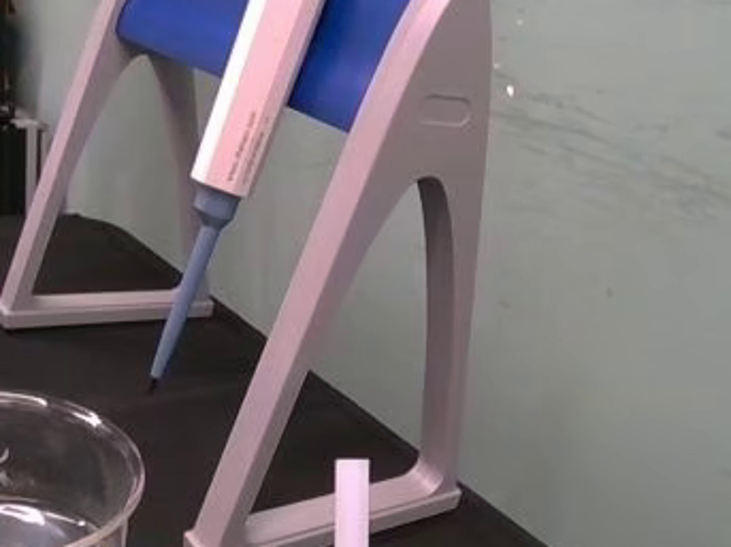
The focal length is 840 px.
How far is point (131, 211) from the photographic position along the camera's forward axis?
4.920ft

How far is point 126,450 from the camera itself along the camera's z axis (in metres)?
0.256

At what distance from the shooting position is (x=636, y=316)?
71.6cm

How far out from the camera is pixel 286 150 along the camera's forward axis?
1.072 meters

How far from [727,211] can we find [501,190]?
0.727 feet

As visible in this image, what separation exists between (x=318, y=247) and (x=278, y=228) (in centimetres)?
74.3

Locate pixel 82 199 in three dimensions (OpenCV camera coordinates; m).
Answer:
(-0.565, -0.148, 1.668)

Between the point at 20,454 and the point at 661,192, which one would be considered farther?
the point at 661,192

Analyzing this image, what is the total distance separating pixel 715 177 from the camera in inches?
26.06

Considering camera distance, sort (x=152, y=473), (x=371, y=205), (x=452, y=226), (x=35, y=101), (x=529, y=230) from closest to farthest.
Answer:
(x=371, y=205), (x=452, y=226), (x=152, y=473), (x=529, y=230), (x=35, y=101)

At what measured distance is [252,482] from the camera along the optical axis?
0.372m

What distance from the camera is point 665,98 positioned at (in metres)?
0.690

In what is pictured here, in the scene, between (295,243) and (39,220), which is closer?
(39,220)

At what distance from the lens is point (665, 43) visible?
2.260 feet

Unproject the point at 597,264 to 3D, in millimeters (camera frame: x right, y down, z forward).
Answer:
(200, -6, 744)

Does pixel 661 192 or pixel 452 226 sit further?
pixel 661 192

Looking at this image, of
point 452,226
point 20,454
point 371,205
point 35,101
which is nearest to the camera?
point 20,454

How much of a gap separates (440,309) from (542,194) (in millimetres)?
395

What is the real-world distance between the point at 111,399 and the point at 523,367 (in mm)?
430

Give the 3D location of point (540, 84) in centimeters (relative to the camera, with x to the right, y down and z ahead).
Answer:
(15.5, -16.7, 78.4)

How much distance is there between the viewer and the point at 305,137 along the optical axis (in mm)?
1039

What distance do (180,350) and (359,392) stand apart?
41.5 centimetres

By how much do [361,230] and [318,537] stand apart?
16.0 centimetres
